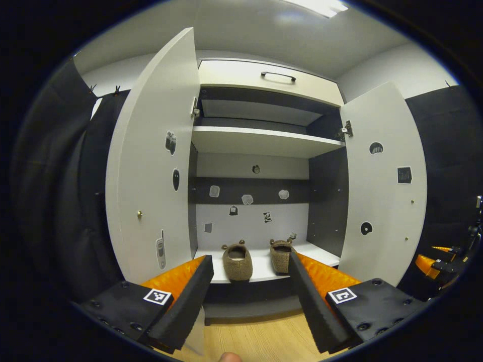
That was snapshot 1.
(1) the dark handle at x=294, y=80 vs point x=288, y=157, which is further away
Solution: point x=288, y=157
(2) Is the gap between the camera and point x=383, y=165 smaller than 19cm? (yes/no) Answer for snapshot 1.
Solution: no
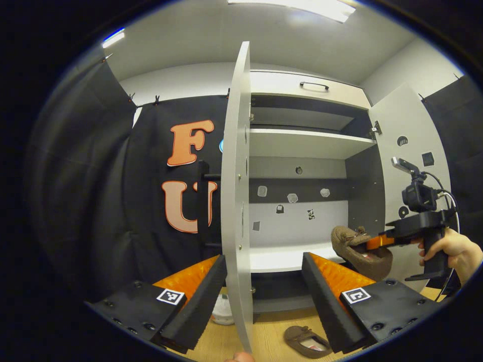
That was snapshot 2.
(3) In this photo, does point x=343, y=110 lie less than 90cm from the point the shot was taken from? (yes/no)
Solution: yes
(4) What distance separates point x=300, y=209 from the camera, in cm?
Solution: 69.0cm
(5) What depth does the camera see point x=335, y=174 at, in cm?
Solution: 70.5cm
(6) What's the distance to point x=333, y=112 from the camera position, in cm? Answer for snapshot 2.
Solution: 55.2cm
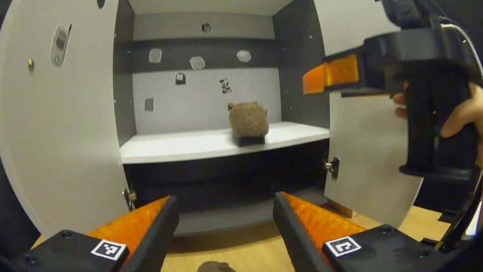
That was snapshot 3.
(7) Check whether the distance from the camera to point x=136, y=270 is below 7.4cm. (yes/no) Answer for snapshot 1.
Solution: no
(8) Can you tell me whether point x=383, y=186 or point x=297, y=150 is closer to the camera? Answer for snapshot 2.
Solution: point x=383, y=186
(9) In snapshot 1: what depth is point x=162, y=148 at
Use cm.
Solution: 20.9cm
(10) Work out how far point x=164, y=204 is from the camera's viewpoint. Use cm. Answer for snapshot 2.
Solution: 92.6cm
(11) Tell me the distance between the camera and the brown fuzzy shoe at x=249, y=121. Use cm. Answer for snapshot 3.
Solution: 41.6cm
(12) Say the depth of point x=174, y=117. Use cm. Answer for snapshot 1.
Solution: 24.4cm
